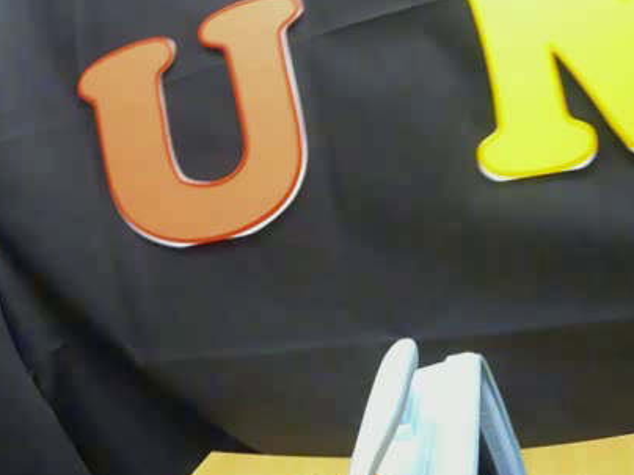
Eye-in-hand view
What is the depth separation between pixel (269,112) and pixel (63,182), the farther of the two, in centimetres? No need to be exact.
approx. 10 cm
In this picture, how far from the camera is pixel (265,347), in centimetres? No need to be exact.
approx. 54 cm
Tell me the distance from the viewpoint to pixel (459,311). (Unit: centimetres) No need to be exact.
approx. 46 cm
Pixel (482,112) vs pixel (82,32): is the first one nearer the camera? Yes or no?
yes
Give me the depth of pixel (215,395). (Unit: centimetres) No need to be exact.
approx. 58 cm
